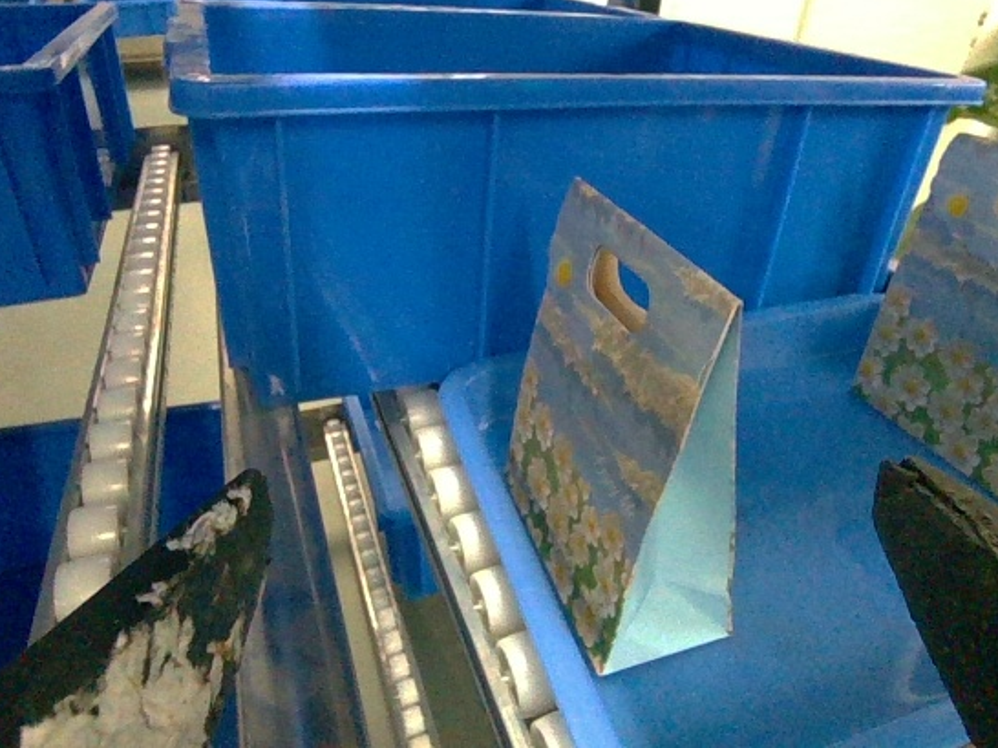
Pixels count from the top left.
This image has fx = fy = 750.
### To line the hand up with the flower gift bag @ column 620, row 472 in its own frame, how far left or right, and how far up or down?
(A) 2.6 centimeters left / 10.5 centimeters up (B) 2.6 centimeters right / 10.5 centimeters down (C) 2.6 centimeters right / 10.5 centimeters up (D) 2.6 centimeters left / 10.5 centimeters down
(B) 2.6 centimeters right / 10.5 centimeters down

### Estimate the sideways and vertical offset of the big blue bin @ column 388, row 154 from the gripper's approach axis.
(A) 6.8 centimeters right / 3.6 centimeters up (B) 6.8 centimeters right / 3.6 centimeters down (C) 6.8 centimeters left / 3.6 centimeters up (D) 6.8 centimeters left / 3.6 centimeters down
(D) 6.8 centimeters left / 3.6 centimeters down

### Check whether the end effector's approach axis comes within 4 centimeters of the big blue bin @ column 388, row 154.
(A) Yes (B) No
(B) No

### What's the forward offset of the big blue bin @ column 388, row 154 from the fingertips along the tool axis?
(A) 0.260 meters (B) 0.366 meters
(A) 0.260 meters

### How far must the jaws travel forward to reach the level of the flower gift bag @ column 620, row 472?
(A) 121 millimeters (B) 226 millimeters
(A) 121 millimeters

